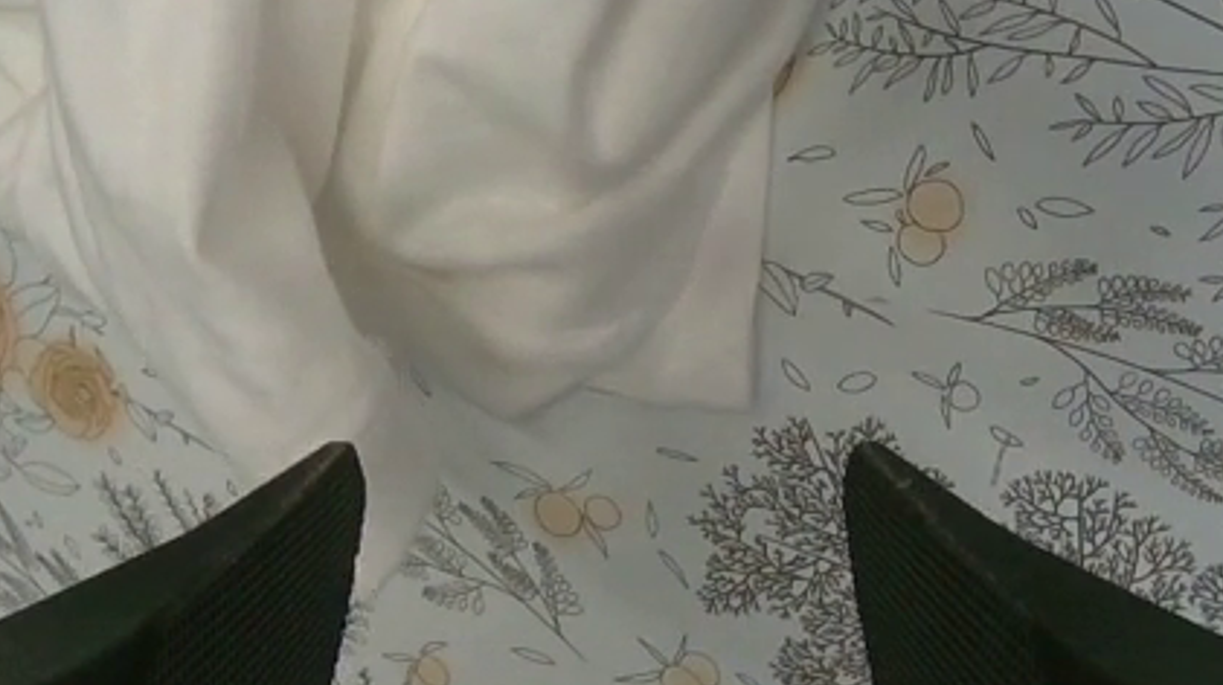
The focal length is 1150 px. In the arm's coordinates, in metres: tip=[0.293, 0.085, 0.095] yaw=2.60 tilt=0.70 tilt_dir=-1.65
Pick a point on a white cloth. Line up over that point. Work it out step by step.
White cloth: pixel (504, 149)
Spot straight below the gripper: (758, 318)
Gap right in the picture ≈ -0.036 m
Gap up in the picture ≈ 0.036 m
Picture right, in the arm's axes = (cos(yaw), sin(yaw)) = (cos(2.60), sin(2.60)) = (-0.857, 0.516)
Picture up, in the arm's axes = (-sin(yaw), cos(yaw)) = (-0.516, -0.857)
Move = gap right × picture right + gap up × picture up = -0.036 × (-0.857, 0.516) + 0.036 × (-0.516, -0.857) = (0.012, -0.049) m
New position = tip + move = (0.293, 0.085) + (0.012, -0.049) = (0.305, 0.036) m
Length of the move = √(0.012² + (-0.049)²) = 0.050 m
Lined up already (within 0.02 m)? 0.050 ≥ 0.02, so no
